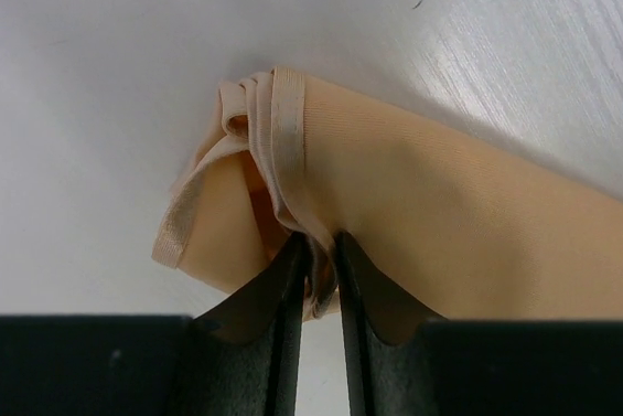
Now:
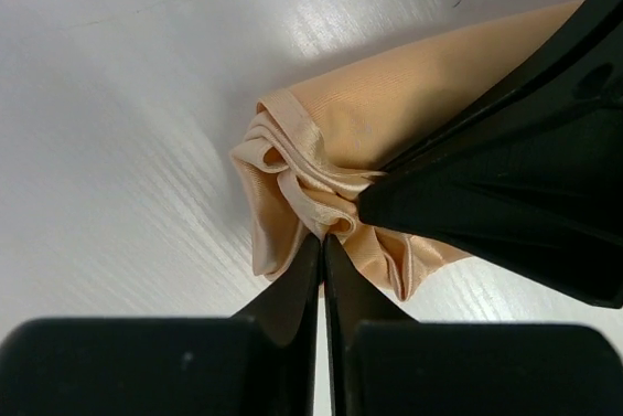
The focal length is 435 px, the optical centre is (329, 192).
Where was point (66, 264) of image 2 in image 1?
[61, 258]
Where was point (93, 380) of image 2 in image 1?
on the gripper
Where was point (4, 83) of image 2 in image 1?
[1, 99]
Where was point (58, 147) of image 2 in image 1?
[46, 155]
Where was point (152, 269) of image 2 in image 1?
[132, 271]
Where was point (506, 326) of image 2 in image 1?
on the gripper
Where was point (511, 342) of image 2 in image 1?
on the gripper
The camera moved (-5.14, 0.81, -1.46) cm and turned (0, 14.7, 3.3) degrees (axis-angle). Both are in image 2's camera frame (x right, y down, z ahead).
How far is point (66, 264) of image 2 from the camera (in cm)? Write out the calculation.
Match in image 1: (61, 258)
Lens distortion: small
Without the rotation = (61, 258) rotated by (0, -14.7, -3.3) degrees = (-121, 296)
Disparity in x = -121 - 66 = -187 px
Pixels from centre = -121 - 329 = -450 px
Depth = (focal length * move right - pixels from centre * move ahead) / disparity = (435 * (-5.14) - (-450) * (-1.46)) / (-187) = (-2235.9 - 657) / (-187) = -2892.9 / (-187) = 15.5 cm
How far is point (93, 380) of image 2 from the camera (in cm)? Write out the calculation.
Match in image 1: it moves with the camera, so can't triangulate
Depth by eye: about 3.2 cm
